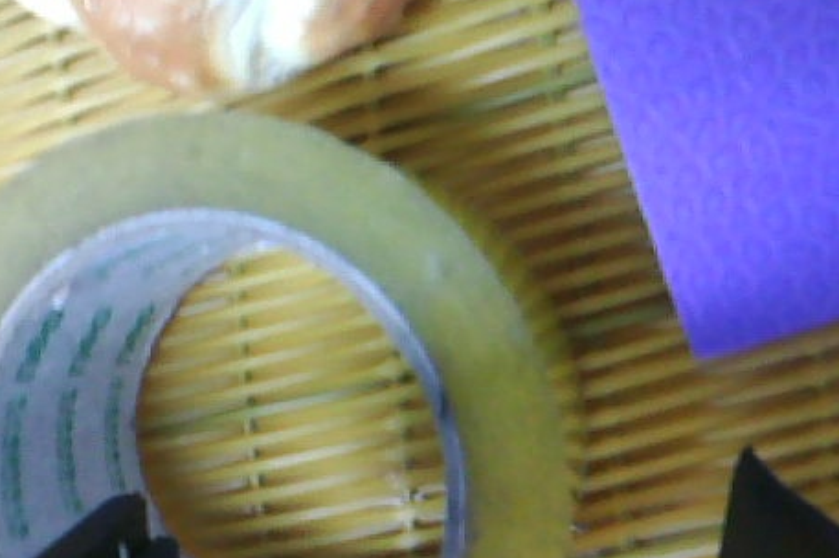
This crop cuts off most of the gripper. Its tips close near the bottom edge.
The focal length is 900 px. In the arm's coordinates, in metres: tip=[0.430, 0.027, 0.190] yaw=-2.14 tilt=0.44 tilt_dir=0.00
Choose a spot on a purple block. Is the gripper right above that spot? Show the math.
Purple block: at (803, 44)
Where the gripper would land: (467, 533)
Offset right in the picture ≈ 0.043 m
Offset up in the picture ≈ 0.061 m
Picture right, in the arm's axes = (cos(yaw), sin(yaw)) = (cos(-2.14), sin(-2.14)) = (-0.539, -0.842)
Picture up, in the arm's axes = (-sin(yaw), cos(yaw)) = (0.842, -0.539)
Move = offset right × picture right + offset up × picture up = 0.043 × (-0.539, -0.842) + 0.061 × (0.842, -0.539) = (0.028, -0.069) m
Target = tip + move = (0.430, 0.027) + (0.028, -0.069) = (0.458, -0.042) m
Length of the move = √(0.028² + (-0.069)²) = 0.074 m
Lined up (within 0.02 m)? 0.074 ≥ 0.02, so no
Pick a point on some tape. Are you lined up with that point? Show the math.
Tape: at (28, 338)
Where the gripper would land: (467, 533)
Offset right in the picture ≈ -0.072 m
Offset up in the picture ≈ 0.029 m
Picture right, in the arm's axes = (cos(yaw), sin(yaw)) = (cos(-2.14), sin(-2.14)) = (-0.539, -0.842)
Picture up, in the arm's axes = (-sin(yaw), cos(yaw)) = (0.842, -0.539)
Move = offset right × picture right + offset up × picture up = -0.072 × (-0.539, -0.842) + 0.029 × (0.842, -0.539) = (0.063, 0.045) m
Target = tip + move = (0.430, 0.027) + (0.063, 0.045) = (0.493, 0.072) m
Length of the move = √(0.063² + 0.045²) = 0.077 m
Lined up (within 0.02 m)? 0.077 ≥ 0.02, so no
